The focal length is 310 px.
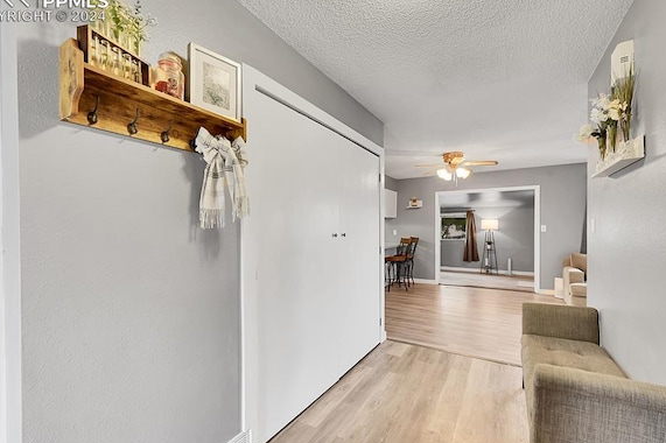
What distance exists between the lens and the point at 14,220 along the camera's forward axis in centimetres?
88

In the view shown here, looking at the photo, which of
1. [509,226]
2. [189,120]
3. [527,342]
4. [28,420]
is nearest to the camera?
[28,420]

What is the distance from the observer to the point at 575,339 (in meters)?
2.11

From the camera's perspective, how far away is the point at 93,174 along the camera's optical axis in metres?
1.07

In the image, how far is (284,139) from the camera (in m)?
1.91

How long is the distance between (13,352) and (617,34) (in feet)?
10.1

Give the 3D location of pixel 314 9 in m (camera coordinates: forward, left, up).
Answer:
(1.70, 0.10, 1.13)

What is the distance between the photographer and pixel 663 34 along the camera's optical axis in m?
1.32

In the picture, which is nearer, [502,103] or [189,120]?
[189,120]

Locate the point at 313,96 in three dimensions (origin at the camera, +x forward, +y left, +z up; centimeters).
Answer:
(225, 14, 89)

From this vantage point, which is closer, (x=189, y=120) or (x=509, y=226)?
(x=189, y=120)

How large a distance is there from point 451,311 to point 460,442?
2.97 metres

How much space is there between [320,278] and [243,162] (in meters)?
1.09

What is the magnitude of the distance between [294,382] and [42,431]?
131 centimetres

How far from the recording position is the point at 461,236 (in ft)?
30.8

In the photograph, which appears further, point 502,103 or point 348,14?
point 502,103

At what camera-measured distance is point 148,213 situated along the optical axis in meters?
1.22

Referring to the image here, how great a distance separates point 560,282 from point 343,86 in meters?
5.21

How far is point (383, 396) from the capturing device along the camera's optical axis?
2.25m

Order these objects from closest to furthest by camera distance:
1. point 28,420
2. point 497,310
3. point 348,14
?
point 28,420, point 348,14, point 497,310

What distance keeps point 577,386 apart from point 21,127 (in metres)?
2.18

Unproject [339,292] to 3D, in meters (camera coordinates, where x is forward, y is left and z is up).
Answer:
(2.52, -0.06, -0.58)

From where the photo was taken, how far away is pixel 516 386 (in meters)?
2.38
